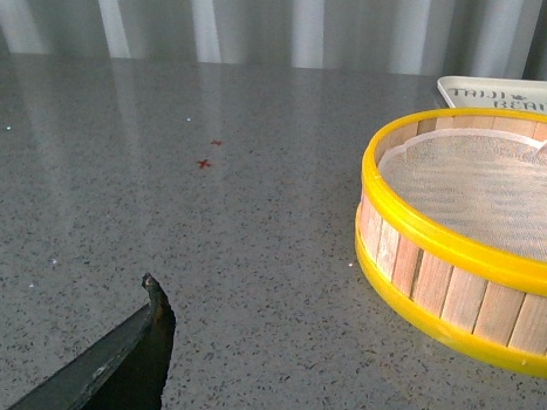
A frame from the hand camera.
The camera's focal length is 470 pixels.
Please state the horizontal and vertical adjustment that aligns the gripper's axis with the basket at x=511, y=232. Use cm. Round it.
11cm to the right, then 9cm down

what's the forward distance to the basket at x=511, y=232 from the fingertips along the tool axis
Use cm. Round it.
18cm

